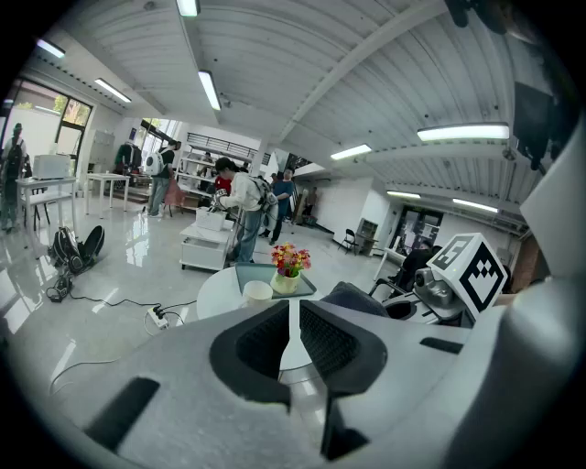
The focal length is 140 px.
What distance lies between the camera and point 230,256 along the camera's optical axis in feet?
5.741

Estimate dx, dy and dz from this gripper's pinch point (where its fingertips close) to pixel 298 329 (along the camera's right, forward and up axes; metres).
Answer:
(0.007, 0.253, -0.232)

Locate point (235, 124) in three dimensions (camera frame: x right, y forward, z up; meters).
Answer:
(-1.573, 3.056, 3.010)

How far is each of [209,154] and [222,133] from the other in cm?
126.2

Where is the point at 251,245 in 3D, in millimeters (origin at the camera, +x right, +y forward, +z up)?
(-524, 1691, -146)

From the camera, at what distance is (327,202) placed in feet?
19.105

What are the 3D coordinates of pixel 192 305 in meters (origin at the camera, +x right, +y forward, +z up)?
(-0.838, 0.929, -0.603)

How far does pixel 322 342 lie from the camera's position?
77 mm

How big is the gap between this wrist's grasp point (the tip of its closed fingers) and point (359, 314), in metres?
0.048

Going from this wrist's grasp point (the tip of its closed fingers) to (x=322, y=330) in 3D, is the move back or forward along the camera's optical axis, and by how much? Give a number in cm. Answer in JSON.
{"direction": "back", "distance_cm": 3.1}

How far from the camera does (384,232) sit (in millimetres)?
4951

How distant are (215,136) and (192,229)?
404.2cm

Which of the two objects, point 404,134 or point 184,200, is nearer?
point 404,134

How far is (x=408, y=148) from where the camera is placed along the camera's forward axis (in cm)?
202.7

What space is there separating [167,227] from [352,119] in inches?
153.40

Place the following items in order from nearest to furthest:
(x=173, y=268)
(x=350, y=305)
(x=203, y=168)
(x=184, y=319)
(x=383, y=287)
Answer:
(x=350, y=305), (x=184, y=319), (x=173, y=268), (x=383, y=287), (x=203, y=168)

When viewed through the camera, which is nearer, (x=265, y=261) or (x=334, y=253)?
(x=265, y=261)

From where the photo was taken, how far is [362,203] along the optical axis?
4475 mm

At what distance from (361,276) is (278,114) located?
3.937 m

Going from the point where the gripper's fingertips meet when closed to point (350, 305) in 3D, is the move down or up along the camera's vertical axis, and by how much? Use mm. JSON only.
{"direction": "down", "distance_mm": 26}

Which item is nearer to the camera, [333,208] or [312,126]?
[312,126]

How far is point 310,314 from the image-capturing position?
0.094m

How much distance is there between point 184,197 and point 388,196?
657.4 cm

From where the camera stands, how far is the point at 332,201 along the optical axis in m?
5.571

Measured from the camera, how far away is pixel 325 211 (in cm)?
584.5

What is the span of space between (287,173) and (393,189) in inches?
151.30

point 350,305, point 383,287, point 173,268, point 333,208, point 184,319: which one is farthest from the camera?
point 333,208
